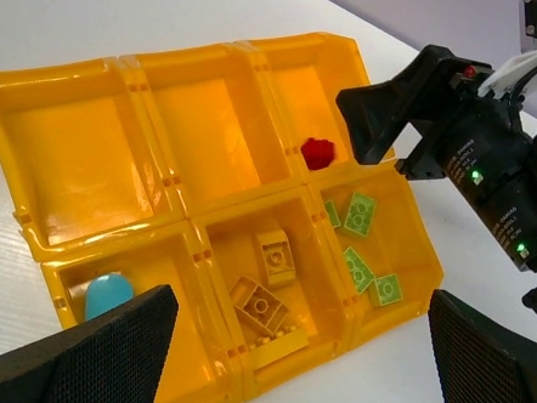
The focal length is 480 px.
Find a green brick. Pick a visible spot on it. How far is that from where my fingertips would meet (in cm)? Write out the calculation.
Where the fingertips would meet: at (299, 295), depth ≈ 14.9 cm
Green brick: at (360, 216), depth ≈ 55.6 cm
Forward = object depth - fingertip depth = 55.6 - 14.9 = 40.7 cm
Right of the fingertips ≈ 5.4 cm
Down from the fingertips ≈ -4.3 cm
Distance = √(forward² + right² + down²) = √(40.7² + 5.4² + (-4.3)²) = 41.3 cm
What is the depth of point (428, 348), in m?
0.587
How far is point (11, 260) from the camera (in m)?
0.421
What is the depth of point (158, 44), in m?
0.510
